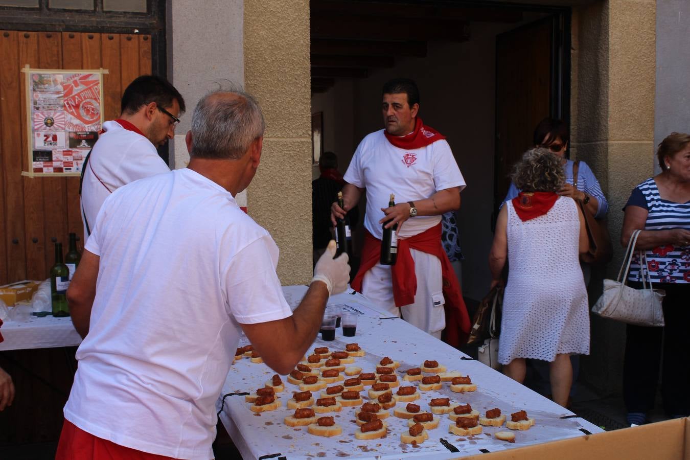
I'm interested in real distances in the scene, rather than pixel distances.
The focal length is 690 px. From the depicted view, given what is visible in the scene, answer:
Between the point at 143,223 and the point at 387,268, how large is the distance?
2.96 m

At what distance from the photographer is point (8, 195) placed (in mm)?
4301

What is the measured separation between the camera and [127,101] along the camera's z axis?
3.48m

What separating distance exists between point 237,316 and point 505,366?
3.25 metres

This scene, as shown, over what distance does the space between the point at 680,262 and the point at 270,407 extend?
335 centimetres

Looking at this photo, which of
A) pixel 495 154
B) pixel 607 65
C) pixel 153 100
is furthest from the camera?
pixel 495 154

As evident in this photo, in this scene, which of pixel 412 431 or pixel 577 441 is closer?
pixel 577 441

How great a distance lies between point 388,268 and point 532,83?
2.72 metres

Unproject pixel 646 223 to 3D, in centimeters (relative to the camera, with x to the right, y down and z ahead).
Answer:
(203, -5, 465)

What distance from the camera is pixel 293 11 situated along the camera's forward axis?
15.3 ft

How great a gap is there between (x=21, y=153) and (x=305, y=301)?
9.86ft

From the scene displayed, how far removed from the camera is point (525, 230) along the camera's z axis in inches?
171

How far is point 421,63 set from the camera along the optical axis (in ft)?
34.2

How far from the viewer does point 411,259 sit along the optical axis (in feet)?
15.0

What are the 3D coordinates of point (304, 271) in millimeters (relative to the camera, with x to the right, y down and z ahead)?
(-284, 287, 4832)

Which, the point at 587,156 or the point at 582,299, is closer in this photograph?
the point at 582,299

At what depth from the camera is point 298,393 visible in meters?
2.42

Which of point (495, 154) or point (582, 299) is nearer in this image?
point (582, 299)

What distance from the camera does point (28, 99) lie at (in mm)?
4312

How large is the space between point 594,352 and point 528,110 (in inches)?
91.8

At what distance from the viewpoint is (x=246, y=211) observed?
4.56 meters

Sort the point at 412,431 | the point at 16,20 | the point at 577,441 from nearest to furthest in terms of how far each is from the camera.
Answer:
the point at 577,441, the point at 412,431, the point at 16,20

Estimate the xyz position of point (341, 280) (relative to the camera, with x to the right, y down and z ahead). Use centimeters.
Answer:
(-1, 17, 231)
